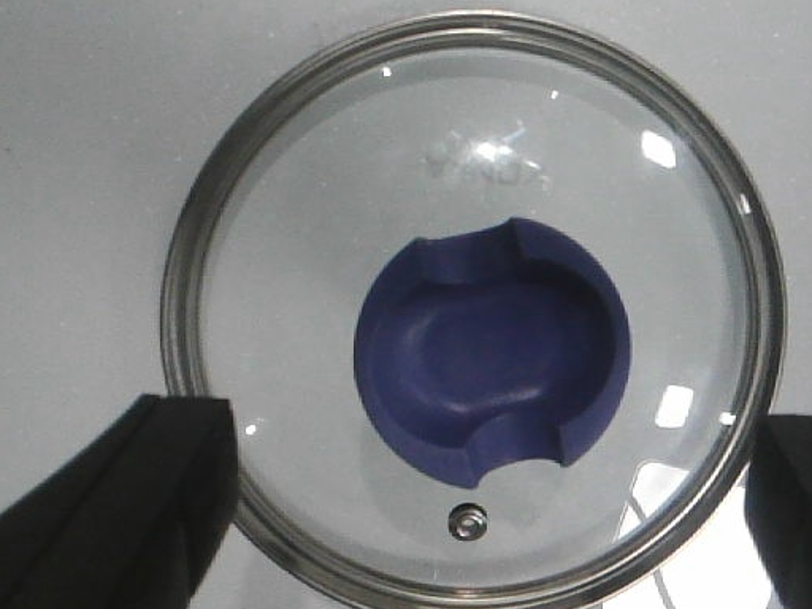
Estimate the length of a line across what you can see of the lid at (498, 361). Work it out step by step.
Physical size ≈ 17.4 cm
Edges: (338, 47), (616, 590)
Size in pixels = √((616 - 338)² + (590 - 47)²) = 610 px
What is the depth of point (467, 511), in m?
0.210
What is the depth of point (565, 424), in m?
0.174
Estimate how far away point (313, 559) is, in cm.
22.2
